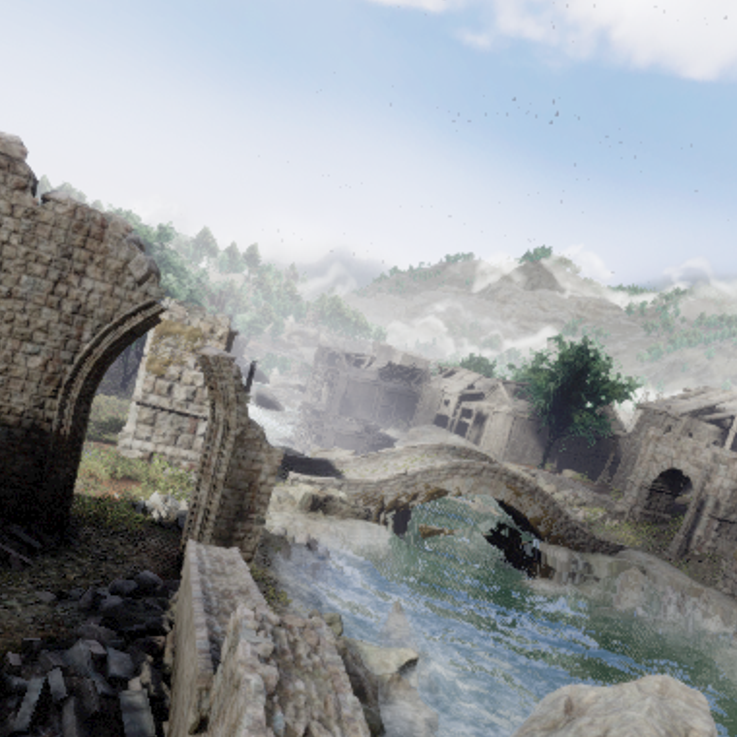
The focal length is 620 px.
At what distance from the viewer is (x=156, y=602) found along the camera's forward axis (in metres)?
11.4

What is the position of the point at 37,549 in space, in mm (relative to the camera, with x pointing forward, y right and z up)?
(12670, -6752, -3810)

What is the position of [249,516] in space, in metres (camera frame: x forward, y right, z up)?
(14.88, -2.89, -3.71)

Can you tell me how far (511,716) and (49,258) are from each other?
15894 mm

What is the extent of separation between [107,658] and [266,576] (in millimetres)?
9246

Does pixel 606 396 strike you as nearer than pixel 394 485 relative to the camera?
No

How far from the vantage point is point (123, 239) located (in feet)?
43.9

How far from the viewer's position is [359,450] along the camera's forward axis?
2526 inches

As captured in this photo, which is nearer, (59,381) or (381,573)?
(59,381)

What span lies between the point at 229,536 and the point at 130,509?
144 inches

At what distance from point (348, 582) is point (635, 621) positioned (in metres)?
13.9

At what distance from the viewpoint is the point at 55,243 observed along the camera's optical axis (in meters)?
13.0

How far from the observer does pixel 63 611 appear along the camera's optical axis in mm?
10689

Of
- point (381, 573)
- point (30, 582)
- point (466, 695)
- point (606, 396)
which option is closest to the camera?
point (30, 582)

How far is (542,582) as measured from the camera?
2912cm

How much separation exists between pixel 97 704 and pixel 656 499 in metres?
39.4

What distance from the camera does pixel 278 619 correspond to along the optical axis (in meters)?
5.30

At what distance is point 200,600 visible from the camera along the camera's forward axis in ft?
25.0

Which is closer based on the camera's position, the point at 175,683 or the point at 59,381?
the point at 175,683

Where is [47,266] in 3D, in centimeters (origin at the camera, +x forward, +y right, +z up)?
(1302, -627, 184)

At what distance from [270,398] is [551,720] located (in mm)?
57913

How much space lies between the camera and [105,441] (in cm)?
2475

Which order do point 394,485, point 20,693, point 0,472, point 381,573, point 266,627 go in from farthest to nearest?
point 394,485 > point 381,573 > point 0,472 > point 20,693 > point 266,627
